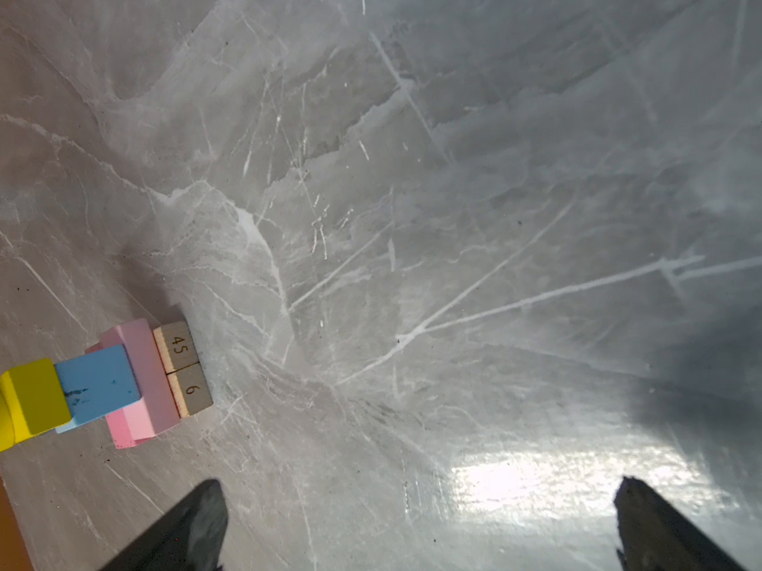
The yellow brick at column 27, row 383 lies at roughly eighteen centimetres from the camera.
In real life, the yellow brick at column 27, row 383 is about three centimetres long.
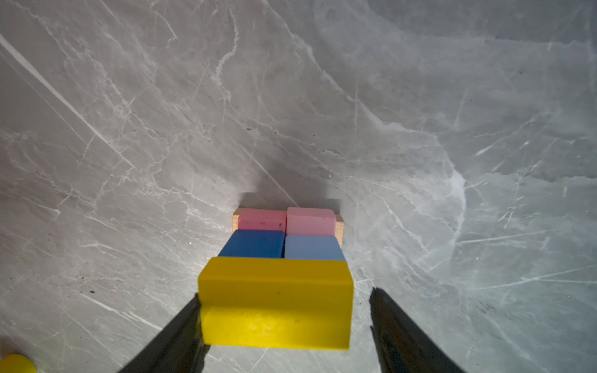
The yellow brick at column 270, row 302 lies at roughly eight centimetres from the camera.
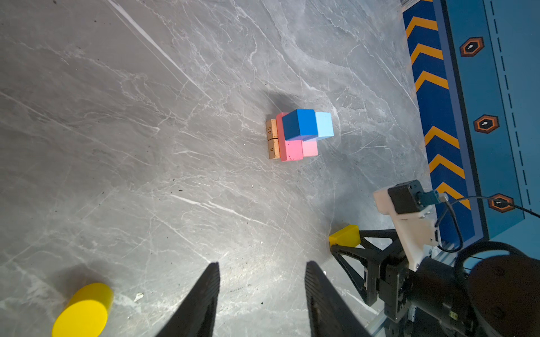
The yellow brick at column 272, row 143 lies at roughly twenty-six centimetres from the camera.
